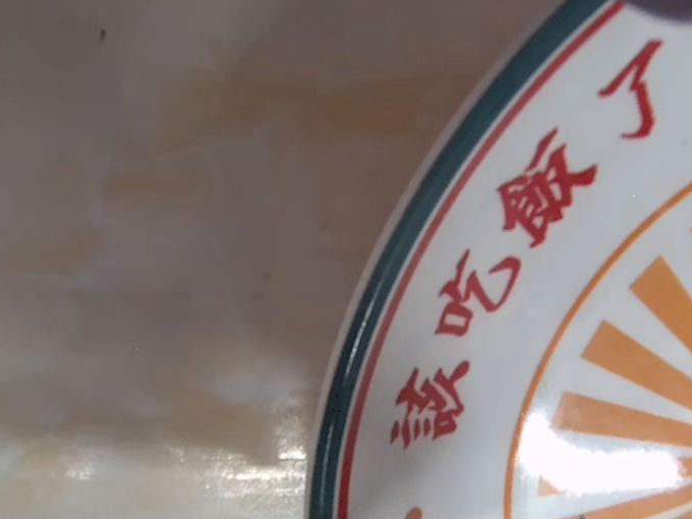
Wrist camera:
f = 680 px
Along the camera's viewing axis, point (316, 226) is 109 mm out.
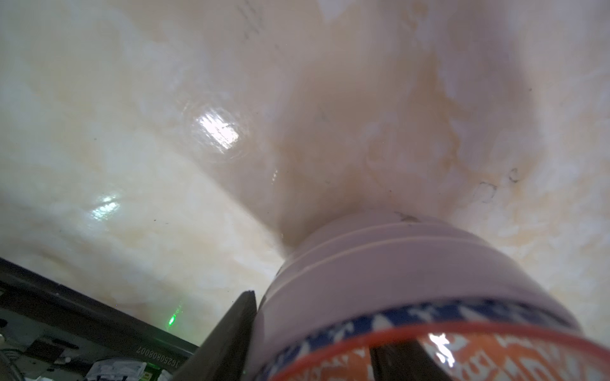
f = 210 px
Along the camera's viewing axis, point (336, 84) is 87 mm out.
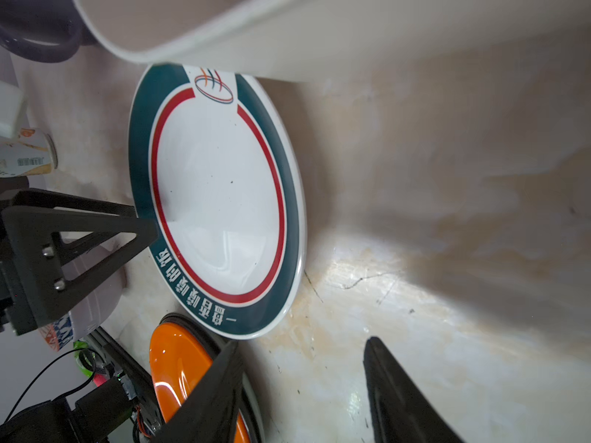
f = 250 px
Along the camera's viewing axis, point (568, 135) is 72 mm out.
